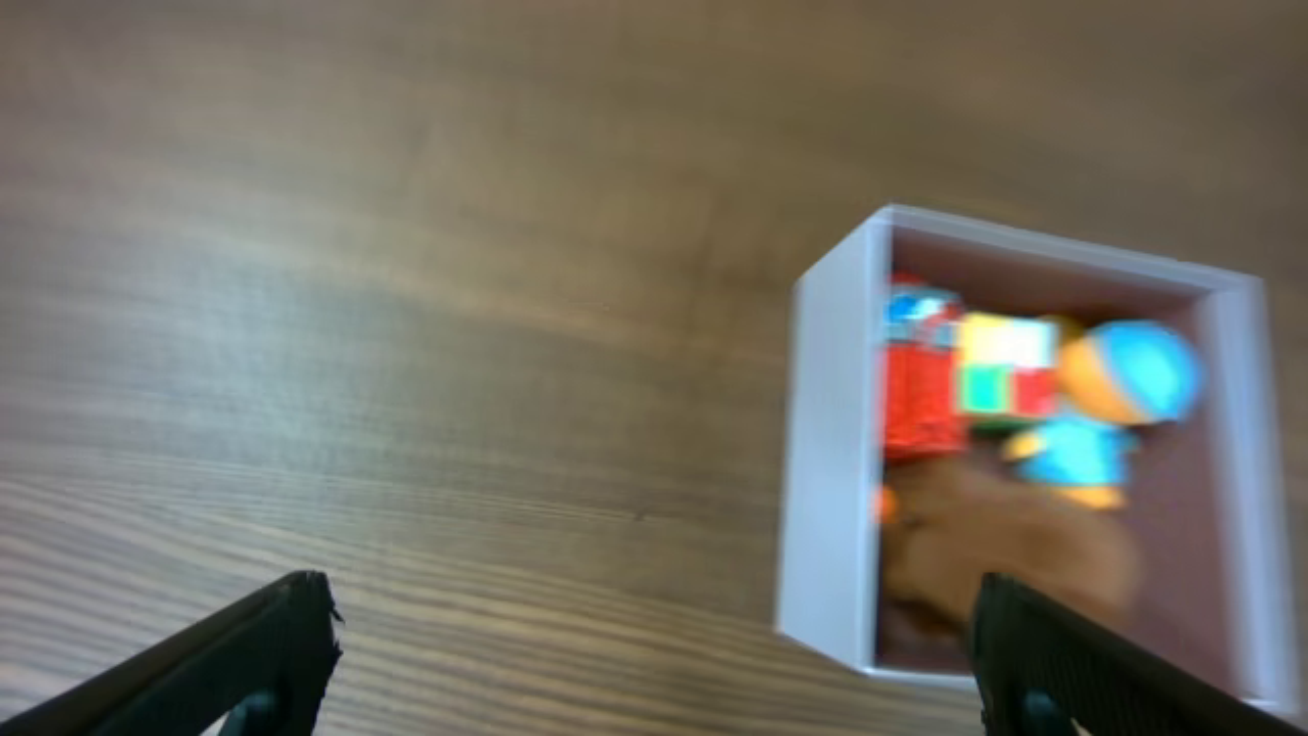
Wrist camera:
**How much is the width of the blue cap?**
0.052 meters

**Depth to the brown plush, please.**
It's about 0.291 meters away.

